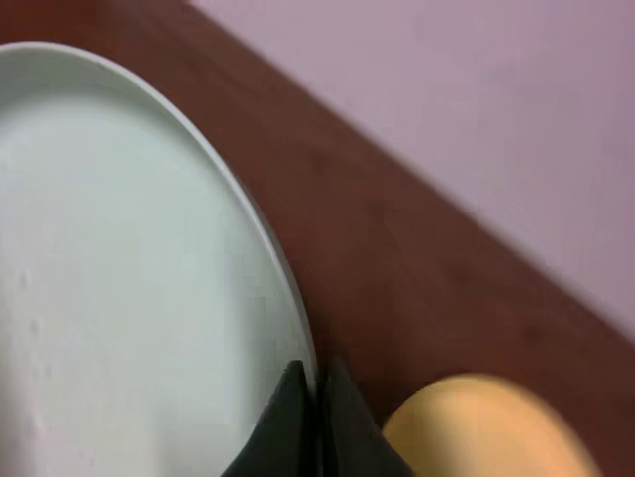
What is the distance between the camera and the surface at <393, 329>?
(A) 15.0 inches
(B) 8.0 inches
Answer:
A
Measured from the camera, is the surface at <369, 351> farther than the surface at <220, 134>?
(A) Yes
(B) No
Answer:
B
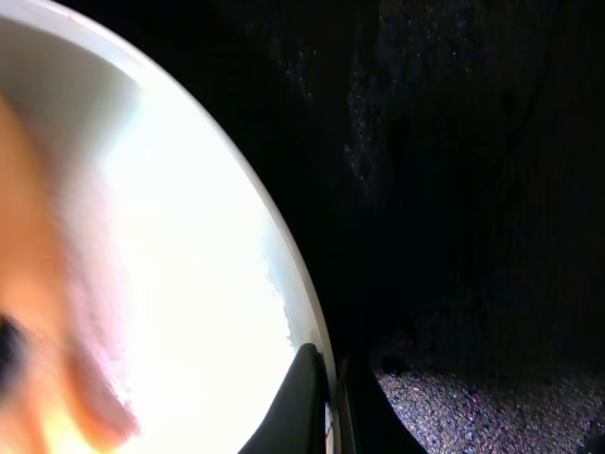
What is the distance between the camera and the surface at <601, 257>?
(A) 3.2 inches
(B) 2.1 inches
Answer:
A
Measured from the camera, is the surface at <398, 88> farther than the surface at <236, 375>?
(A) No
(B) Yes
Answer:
A
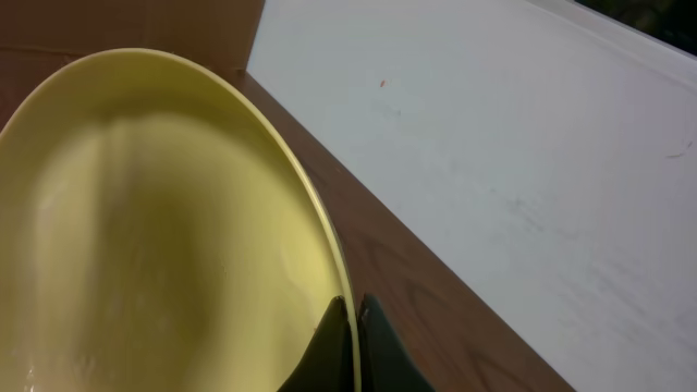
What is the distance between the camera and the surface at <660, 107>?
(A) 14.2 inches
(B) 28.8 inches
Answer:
A
